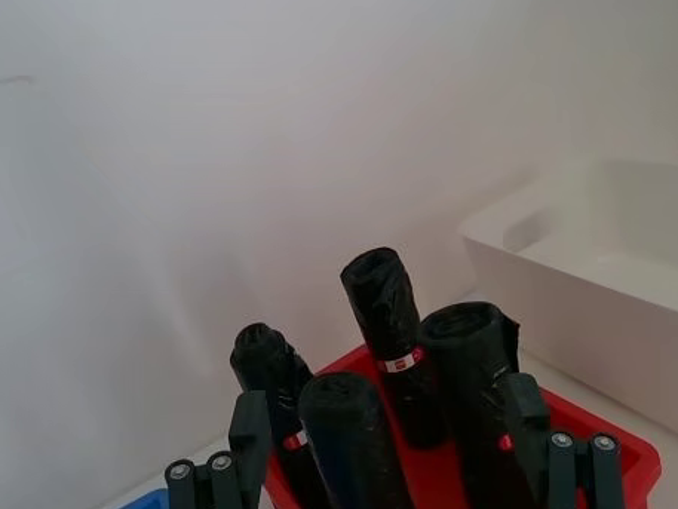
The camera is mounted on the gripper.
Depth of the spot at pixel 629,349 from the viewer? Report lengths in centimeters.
39.3 cm

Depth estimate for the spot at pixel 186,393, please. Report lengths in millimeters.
535 mm

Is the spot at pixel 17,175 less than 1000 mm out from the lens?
Yes

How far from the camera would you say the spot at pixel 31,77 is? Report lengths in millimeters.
424 mm

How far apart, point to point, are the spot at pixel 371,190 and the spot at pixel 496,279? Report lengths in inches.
5.9 in

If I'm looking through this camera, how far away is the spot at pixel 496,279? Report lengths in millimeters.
506 mm

